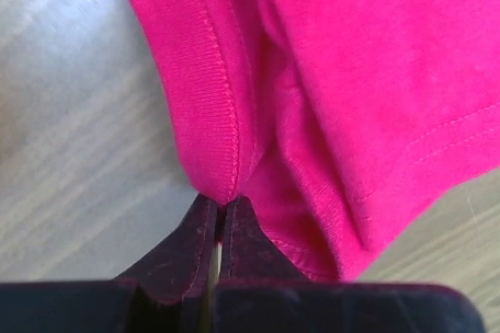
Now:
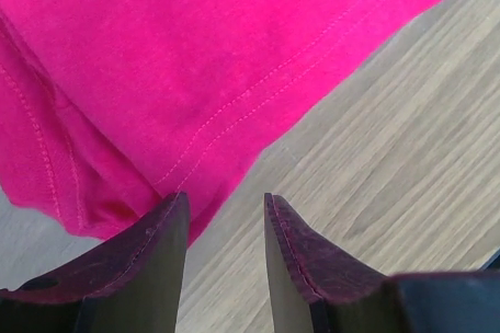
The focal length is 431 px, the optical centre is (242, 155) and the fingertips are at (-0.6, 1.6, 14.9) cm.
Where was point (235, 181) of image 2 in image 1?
[415, 213]
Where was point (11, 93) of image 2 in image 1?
[216, 73]
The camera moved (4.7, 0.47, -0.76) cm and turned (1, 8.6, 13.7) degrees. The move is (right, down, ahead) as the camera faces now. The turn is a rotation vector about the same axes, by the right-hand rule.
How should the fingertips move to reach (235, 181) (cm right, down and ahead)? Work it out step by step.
Same point in image 1: (415, 213)
Lens distortion: small
Corrected for the turn = (415, 213) rotated by (-1, -8.6, -13.7) degrees = (354, 184)
Disparity in x = 354 - 235 = 119 px
Pixels from centre = 354 - 242 = 112 px
Depth = (focal length * move right - pixels from centre * move ahead) / disparity = (431 * 4.7 - 112 * (-0.76)) / 119 = (2025.7 - (-85.12)) / 119 = 2110.82 / 119 = 17.7 cm
Right of the camera = (x - centre x) * depth / focal length = (235 - 242) * 17.7 / 431 = -0.3 cm
Down from the camera = (y - centre y) * depth / focal length = (181 - 155) * 17.7 / 431 = 1.1 cm
Offset = (right, down, depth) - fingertips = (-0.3, 1.1, 17.7) - (-0.6, 1.6, 14.9) = (0.3, -0.5, 2.8) cm
Between the fingers? no
